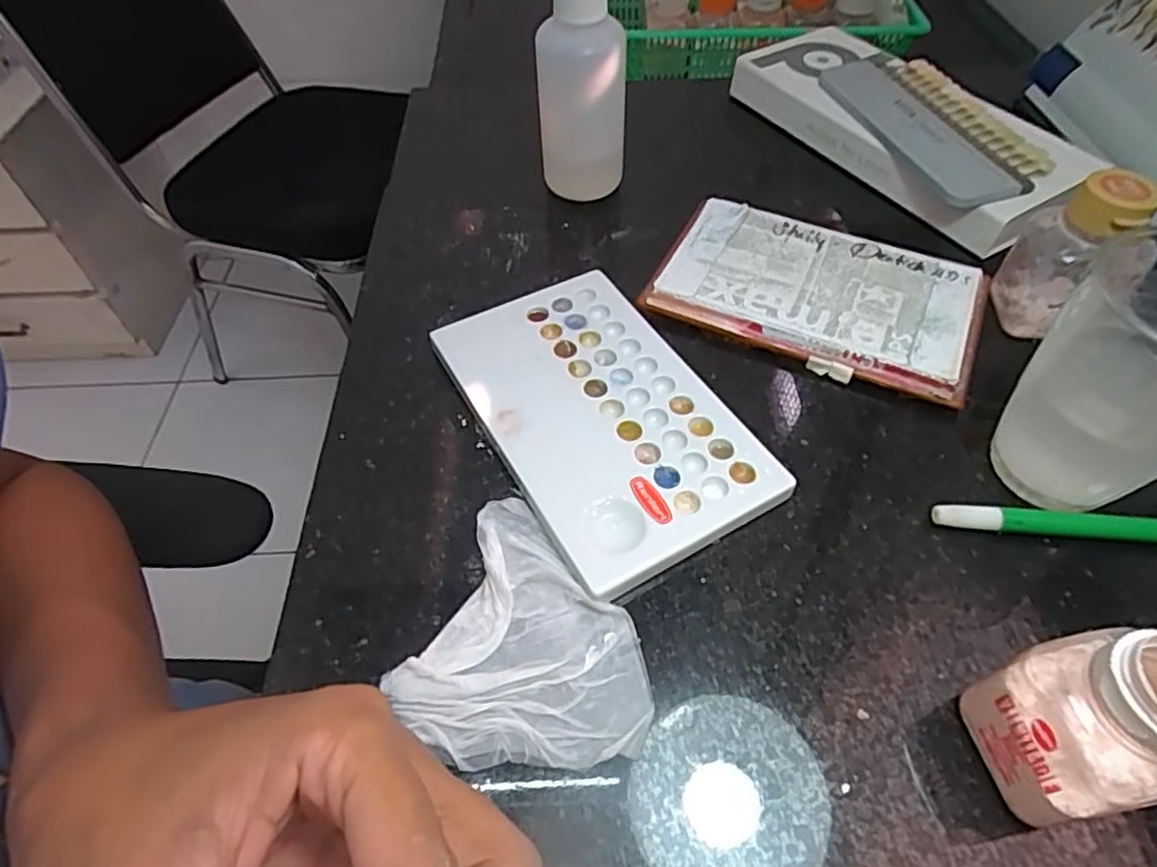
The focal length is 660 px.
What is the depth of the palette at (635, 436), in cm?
28.7
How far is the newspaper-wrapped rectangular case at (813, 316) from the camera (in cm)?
32.6
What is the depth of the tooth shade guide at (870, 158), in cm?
39.8
